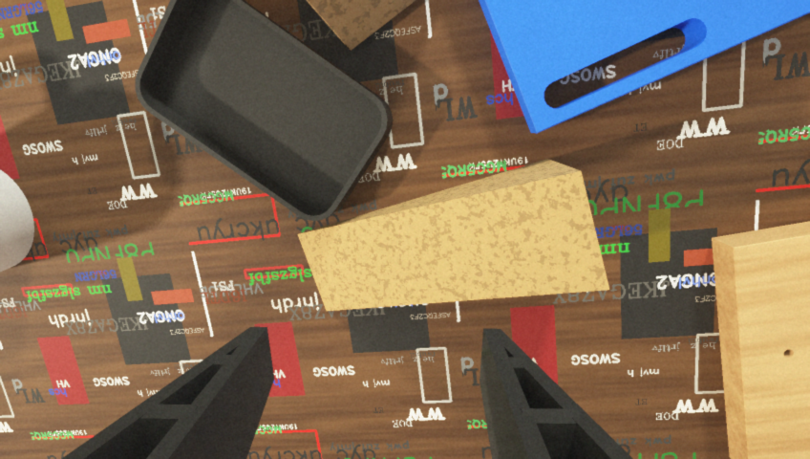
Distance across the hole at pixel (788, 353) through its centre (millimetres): 4
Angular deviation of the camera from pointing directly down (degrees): 15
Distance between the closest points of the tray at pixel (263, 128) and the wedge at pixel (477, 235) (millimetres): 6
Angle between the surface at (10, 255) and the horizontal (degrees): 84
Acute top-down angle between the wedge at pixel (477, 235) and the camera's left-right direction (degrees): 18
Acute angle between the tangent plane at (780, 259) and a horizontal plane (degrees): 0
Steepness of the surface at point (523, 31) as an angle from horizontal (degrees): 0
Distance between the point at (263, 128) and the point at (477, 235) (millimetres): 129
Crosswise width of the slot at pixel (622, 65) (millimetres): 12
